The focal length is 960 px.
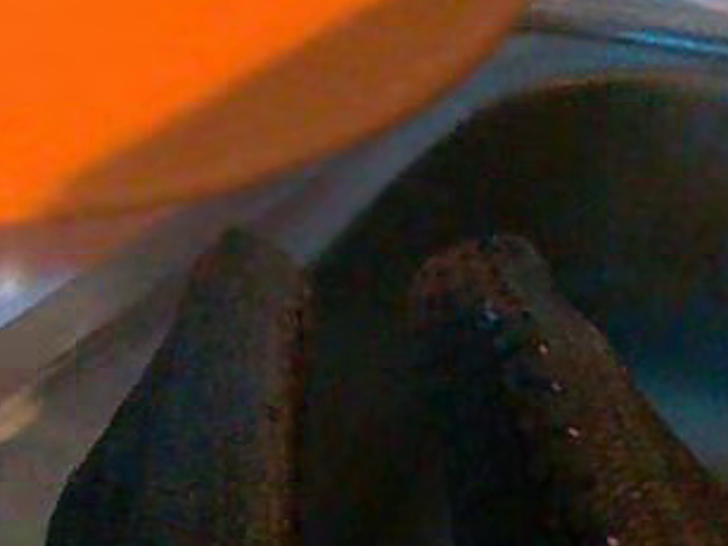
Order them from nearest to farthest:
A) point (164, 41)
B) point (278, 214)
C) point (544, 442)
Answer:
point (544, 442) → point (164, 41) → point (278, 214)

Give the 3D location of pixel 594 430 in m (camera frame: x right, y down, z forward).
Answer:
(0.016, 0.011, 0.069)

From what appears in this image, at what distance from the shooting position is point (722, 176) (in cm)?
40.6

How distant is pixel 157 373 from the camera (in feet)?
0.250

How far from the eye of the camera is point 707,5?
457 mm

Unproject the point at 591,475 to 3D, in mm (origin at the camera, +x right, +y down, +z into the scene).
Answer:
(15, 14, 66)

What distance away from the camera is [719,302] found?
42.5 centimetres

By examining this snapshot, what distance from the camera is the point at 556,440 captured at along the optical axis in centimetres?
6.9

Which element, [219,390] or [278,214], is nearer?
[219,390]

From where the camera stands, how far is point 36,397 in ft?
0.592

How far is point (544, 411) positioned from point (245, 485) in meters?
0.022

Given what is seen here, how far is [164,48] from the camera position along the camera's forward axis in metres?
0.196

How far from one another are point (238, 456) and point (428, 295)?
0.118 ft

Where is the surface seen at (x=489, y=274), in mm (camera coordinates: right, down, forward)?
(12, 0, 91)

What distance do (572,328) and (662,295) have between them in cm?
36.7

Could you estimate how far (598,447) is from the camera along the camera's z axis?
2.68 inches

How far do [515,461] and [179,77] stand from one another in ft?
0.469

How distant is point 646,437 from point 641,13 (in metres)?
0.411

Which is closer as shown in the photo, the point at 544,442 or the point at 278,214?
the point at 544,442

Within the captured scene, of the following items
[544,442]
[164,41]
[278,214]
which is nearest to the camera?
[544,442]

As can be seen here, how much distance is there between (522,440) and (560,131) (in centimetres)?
34.3

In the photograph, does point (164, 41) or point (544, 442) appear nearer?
point (544, 442)

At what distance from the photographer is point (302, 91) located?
0.200m
